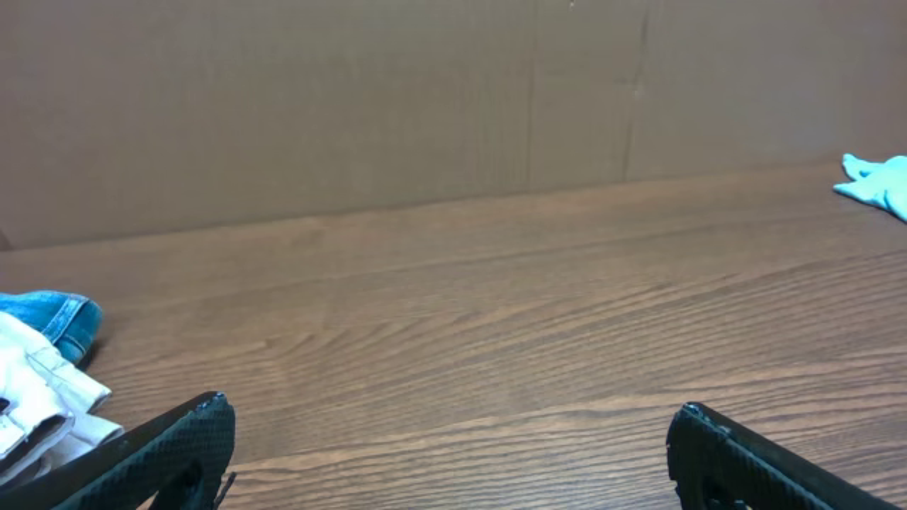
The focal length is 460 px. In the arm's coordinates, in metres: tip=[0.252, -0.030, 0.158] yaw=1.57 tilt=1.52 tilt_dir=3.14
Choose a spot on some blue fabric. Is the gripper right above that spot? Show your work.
Blue fabric: at (61, 313)
Spot straight below the gripper: below the image
Gap right in the image: about -0.305 m
Gap up in the image: about 0.217 m
Image right, in the arm's axes = (cos(yaw), sin(yaw)) = (cos(1.57), sin(1.57)) = (0.001, 1.000)
Image up, in the arm's axes = (-sin(yaw), cos(yaw)) = (-1.000, 0.001)
Move = gap right * image right + gap up * image up = -0.305 * (0.001, 1.000) + 0.217 * (-1.000, 0.001) = (-0.217, -0.305) m
Goal = tip + move = (0.252, -0.030) + (-0.217, -0.305) = (0.035, -0.335) m
Distance to move = sqrt((-0.217)^2 + (-0.305)^2) = 0.374 m
Lined up (within 0.02 m)? 0.374 >= 0.02, so no
